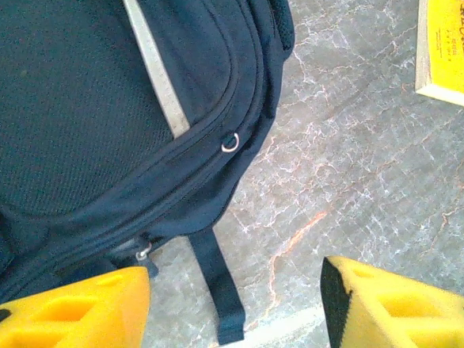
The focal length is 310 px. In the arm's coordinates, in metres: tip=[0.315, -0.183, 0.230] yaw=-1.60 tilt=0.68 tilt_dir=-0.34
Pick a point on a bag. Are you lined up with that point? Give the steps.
Bag: at (76, 86)
Where the gripper would land, going straight down: (183, 237)
Offset right in the picture ≈ -0.079 m
Offset up in the picture ≈ 0.102 m
Picture right, in the arm's axes = (cos(yaw), sin(yaw)) = (cos(-1.60), sin(-1.60)) = (-0.029, -1.000)
Picture up, in the arm's axes = (-sin(yaw), cos(yaw)) = (1.000, -0.029)
Move = offset right × picture right + offset up × picture up = -0.079 × (-0.029, -1.000) + 0.102 × (1.000, -0.029) = (0.104, 0.076) m
New position = tip + move = (0.315, -0.183) + (0.104, 0.076) = (0.419, -0.107) m
Distance to move = √(0.104² + 0.076²) = 0.129 m
Lined up (within 0.02 m)? 0.129 ≥ 0.02, so no
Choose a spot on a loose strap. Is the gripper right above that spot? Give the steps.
Loose strap: at (218, 284)
Where the gripper would land, going straight down: (183, 237)
Offset right in the picture ≈ 0.034 m
Offset up in the picture ≈ -0.044 m
Picture right, in the arm's axes = (cos(yaw), sin(yaw)) = (cos(-1.60), sin(-1.60)) = (-0.029, -1.000)
Picture up, in the arm's axes = (-sin(yaw), cos(yaw)) = (1.000, -0.029)
Move = offset right × picture right + offset up × picture up = 0.034 × (-0.029, -1.000) + (-0.044) × (1.000, -0.029) = (-0.045, -0.033) m
New position = tip + move = (0.315, -0.183) + (-0.045, -0.033) = (0.270, -0.216) m
Distance to move = √((-0.045)² + (-0.033)²) = 0.056 m
Lined up (within 0.02 m)? 0.056 ≥ 0.02, so no
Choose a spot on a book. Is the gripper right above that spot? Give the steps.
Book: at (456, 47)
Where the gripper would land, going straight down: (183, 237)
Offset right in the picture ≈ 0.334 m
Offset up in the picture ≈ 0.227 m
Picture right, in the arm's axes = (cos(yaw), sin(yaw)) = (cos(-1.60), sin(-1.60)) = (-0.029, -1.000)
Picture up, in the arm's axes = (-sin(yaw), cos(yaw)) = (1.000, -0.029)
Move = offset right × picture right + offset up × picture up = 0.334 × (-0.029, -1.000) + 0.227 × (1.000, -0.029) = (0.217, -0.341) m
New position = tip + move = (0.315, -0.183) + (0.217, -0.341) = (0.532, -0.524) m
Distance to move = √(0.217² + (-0.341)²) = 0.404 m
Lined up (within 0.02 m)? 0.404 ≥ 0.02, so no
